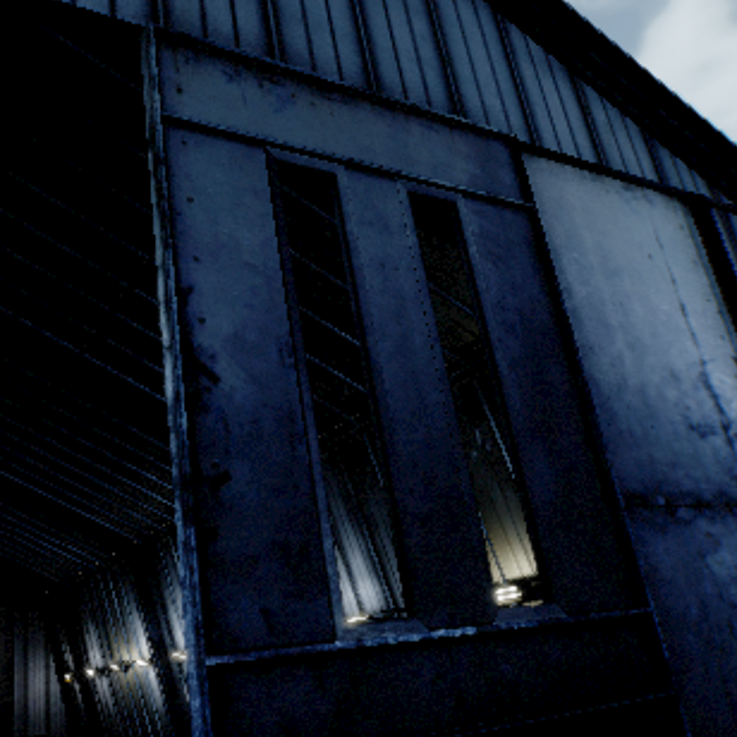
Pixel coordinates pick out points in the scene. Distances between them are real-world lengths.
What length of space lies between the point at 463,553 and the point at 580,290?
406 centimetres

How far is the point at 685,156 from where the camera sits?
39.8 ft

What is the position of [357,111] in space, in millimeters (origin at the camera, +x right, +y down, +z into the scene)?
(-140, -2687, 8037)

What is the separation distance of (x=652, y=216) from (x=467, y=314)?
236 inches

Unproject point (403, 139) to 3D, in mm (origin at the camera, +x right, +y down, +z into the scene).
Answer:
(337, -2441, 8290)

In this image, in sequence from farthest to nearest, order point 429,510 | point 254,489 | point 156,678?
point 156,678, point 429,510, point 254,489

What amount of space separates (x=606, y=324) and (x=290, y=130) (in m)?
4.42

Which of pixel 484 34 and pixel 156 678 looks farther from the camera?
pixel 156 678

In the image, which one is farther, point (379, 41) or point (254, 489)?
point (379, 41)

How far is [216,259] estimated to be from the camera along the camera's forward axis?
6.23m

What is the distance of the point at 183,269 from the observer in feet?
19.7

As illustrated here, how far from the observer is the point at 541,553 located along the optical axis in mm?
7123

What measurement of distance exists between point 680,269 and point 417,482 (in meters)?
6.11

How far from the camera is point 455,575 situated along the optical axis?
6.45 meters

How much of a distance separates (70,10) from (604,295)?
21.8 feet

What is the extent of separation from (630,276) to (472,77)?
10.4ft

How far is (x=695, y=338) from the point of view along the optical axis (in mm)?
10396

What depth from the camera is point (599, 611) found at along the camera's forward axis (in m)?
7.27

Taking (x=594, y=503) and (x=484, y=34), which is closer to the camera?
(x=594, y=503)

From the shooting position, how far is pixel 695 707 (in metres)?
7.75

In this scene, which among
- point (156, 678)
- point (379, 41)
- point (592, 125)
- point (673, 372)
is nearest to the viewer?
point (379, 41)

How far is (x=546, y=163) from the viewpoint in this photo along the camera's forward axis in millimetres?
10024

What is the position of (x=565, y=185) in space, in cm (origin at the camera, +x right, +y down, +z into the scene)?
(243, -231, 1008)
